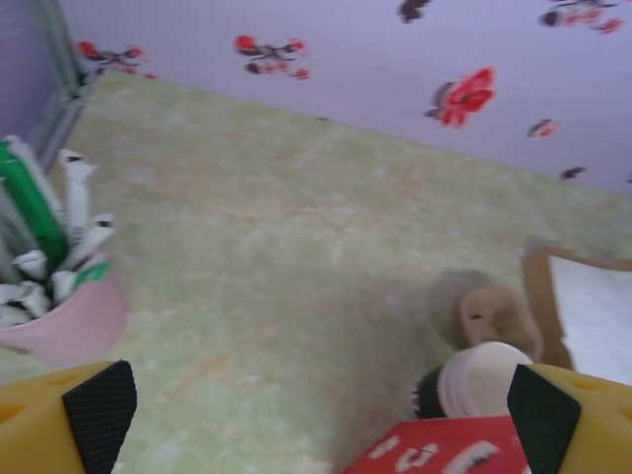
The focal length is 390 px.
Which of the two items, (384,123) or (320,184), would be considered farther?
(384,123)

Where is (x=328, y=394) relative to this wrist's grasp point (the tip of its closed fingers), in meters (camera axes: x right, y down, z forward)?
(0.013, 0.157, 0.363)

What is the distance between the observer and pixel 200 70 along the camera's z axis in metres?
0.600

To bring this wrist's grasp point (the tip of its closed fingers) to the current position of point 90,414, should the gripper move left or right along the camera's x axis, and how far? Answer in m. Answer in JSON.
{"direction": "left", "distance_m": 0.046}

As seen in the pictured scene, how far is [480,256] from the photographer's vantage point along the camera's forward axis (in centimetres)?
61.0

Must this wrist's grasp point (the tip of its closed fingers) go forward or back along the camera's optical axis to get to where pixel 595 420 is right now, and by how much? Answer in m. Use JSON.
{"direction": "back", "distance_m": 0.030}

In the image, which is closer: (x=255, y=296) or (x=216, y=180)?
(x=255, y=296)

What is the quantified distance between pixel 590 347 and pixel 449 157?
0.369 meters

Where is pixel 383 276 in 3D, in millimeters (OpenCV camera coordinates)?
(96, 57, 551)

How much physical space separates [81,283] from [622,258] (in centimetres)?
82.6

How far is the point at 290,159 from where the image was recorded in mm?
608

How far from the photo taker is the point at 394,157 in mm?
665

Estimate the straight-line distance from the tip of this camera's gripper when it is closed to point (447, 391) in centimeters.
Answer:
33.4

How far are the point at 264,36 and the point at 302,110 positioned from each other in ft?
0.456

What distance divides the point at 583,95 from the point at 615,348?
0.380 meters

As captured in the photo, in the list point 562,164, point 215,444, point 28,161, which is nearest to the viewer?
point 28,161

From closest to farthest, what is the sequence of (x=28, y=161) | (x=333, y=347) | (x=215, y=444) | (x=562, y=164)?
(x=28, y=161), (x=215, y=444), (x=333, y=347), (x=562, y=164)

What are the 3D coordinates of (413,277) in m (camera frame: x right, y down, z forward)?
(0.141, 0.060, 0.562)

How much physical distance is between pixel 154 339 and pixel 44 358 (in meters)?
0.104

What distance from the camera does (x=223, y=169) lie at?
0.570 metres

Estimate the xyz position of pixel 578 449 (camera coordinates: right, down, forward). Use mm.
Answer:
(47, 39, 70)

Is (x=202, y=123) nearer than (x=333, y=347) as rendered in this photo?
No

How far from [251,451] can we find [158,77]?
0.557 metres

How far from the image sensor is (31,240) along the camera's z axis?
31.4 centimetres

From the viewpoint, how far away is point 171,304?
462 millimetres

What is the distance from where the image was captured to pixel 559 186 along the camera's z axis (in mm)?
736

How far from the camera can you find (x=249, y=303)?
486mm
